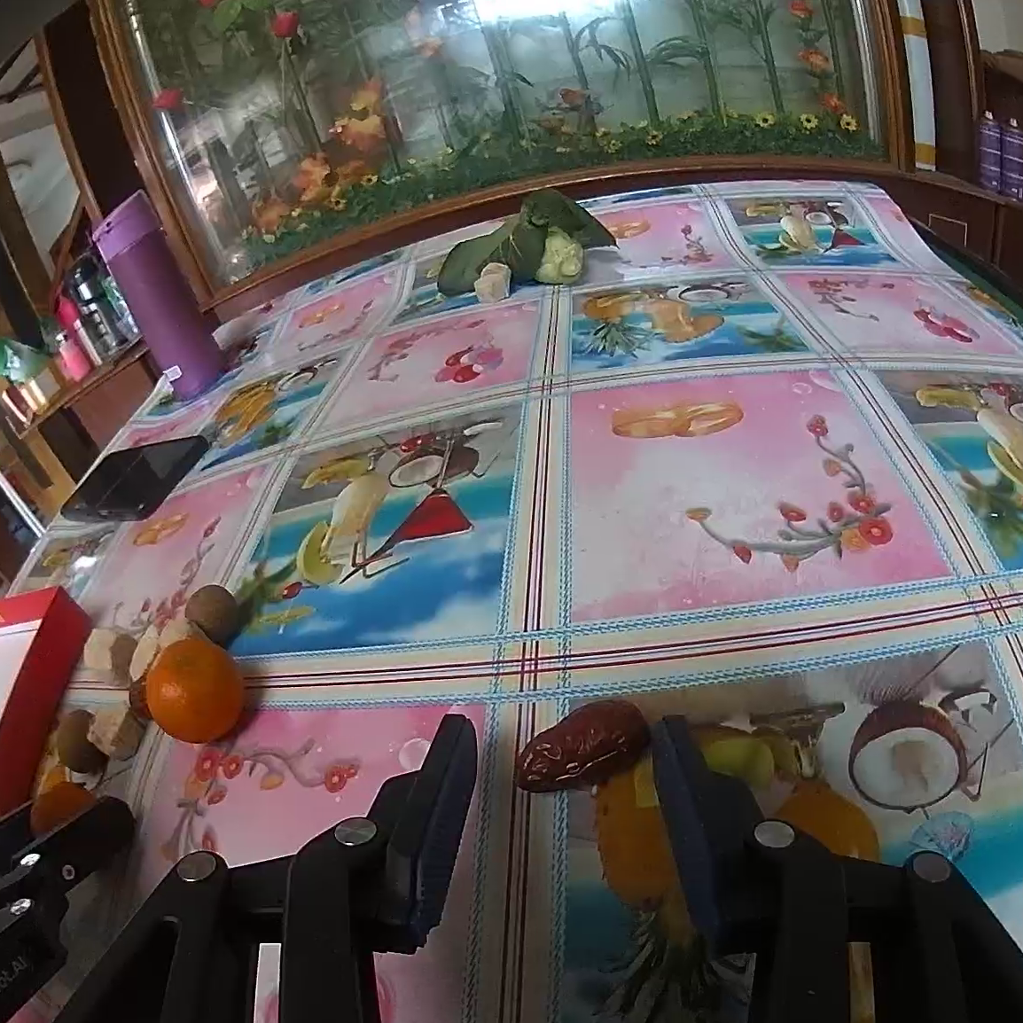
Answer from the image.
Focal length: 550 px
If the purple flask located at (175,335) and the wrinkled date were towed in a line straight toward the camera, would the wrinkled date be in front?
a. yes b. no
a. yes
With a depth crop keeping only points farther than some threshold, which of the purple flask or the wrinkled date could be kept while the other is removed?
a. the wrinkled date b. the purple flask
b. the purple flask
So that the arms' paths don't cross, which object should the left-hand arm in the image handle, the wrinkled date or the purple flask?
a. the wrinkled date b. the purple flask
b. the purple flask
Picture a shutter sliding down over the image from the top. Which gets covered first: the purple flask or the wrinkled date?
a. the wrinkled date b. the purple flask
b. the purple flask
If the image were rotated 180 degrees, which side of the wrinkled date would the purple flask be on, right or left?
a. right b. left
a. right
